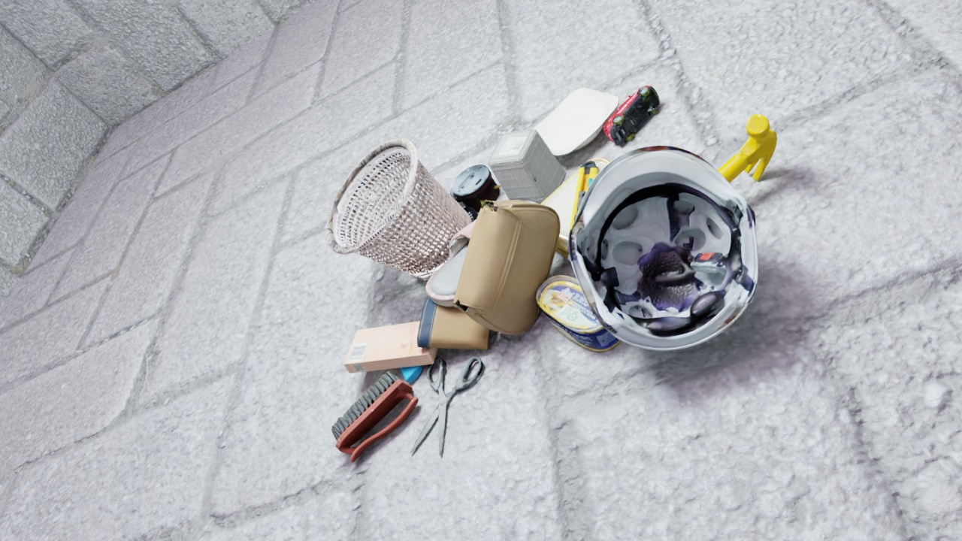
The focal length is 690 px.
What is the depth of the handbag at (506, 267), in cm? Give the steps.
Edges: (527, 201), (490, 330)
Real size across the line of sight ≈ 20.4 cm
Size in the image = sqrt((527 - 490)^2 + (330 - 201)^2) = 134 px
Distance = focal length * real size / size in the image = 690 * 20.4 / 134 = 105.0 cm
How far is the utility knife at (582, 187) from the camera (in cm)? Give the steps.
Edges: (598, 167), (571, 226)
Real size across the line of sight ≈ 10.2 cm
Size in the image = sqrt((598 - 571)^2 + (226 - 167)^2) = 65 px
Distance = focal length * real size / size in the image = 690 * 10.2 / 65 = 108.3 cm
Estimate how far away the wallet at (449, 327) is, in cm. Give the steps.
Edges: (418, 332), (490, 332)
Real size across the line of sight ≈ 11.5 cm
Size in the image = 490 - 418 = 72 px
Distance = focal length * real size / size in the image = 690 * 11.5 / 72 = 110.2 cm
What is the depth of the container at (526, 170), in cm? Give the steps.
Edges: (501, 136), (546, 198)
Real size across the line of sight ≈ 13.8 cm
Size in the image = sqrt((546 - 501)^2 + (198 - 136)^2) = 77 px
Distance = focal length * real size / size in the image = 690 * 13.8 / 77 = 123.7 cm
